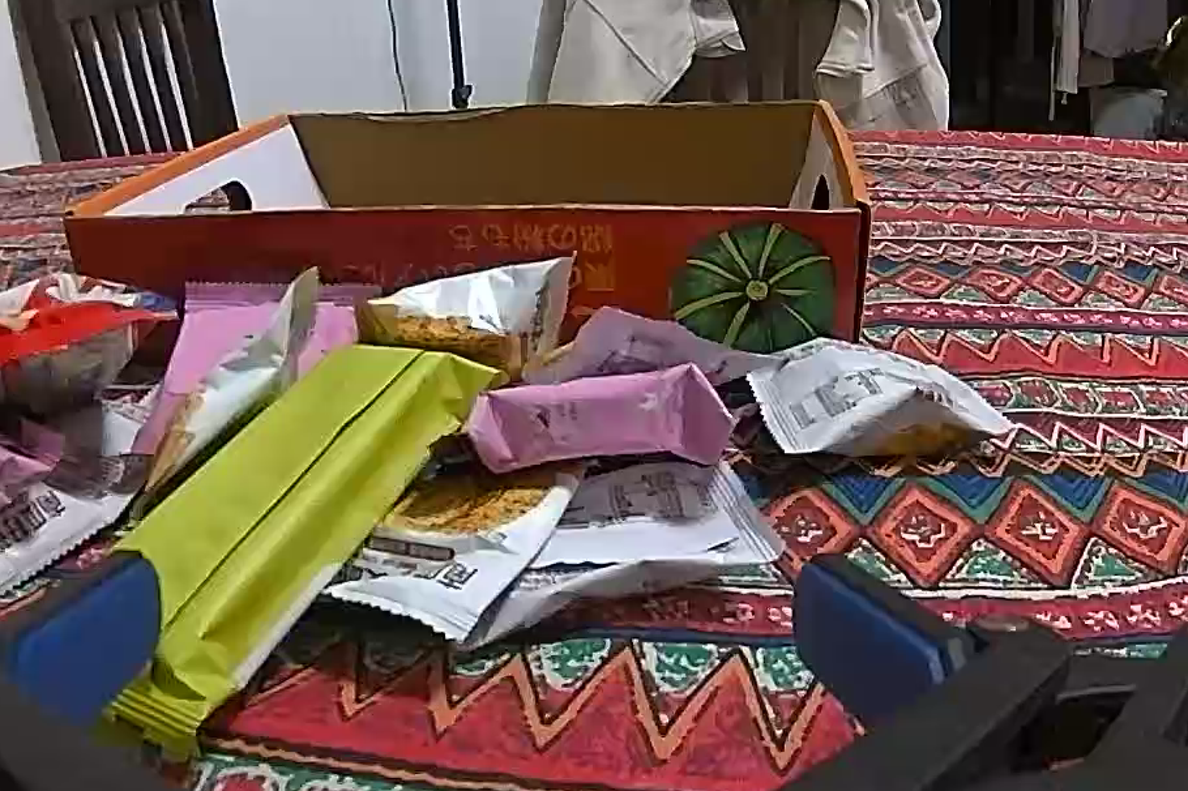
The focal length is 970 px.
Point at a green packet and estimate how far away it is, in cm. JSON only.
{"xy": [264, 522], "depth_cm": 21.6}
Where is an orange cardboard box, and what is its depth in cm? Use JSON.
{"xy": [423, 217], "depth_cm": 34.3}
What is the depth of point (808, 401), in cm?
29.5
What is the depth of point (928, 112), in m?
1.17
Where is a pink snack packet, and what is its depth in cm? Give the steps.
Position in the image: (670, 411)
Opposite edges: (467, 423), (729, 413)
Size in pixels = sqrt((729 - 467)**2 + (423 - 413)**2) = 262 px
Physical size ~ 6.9 cm
Depth = focal length * physical size / size in pixels = 970 * 6.9 / 262 = 25.5 cm
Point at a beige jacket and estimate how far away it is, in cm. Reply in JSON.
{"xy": [633, 4], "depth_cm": 123.3}
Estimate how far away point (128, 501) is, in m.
0.29
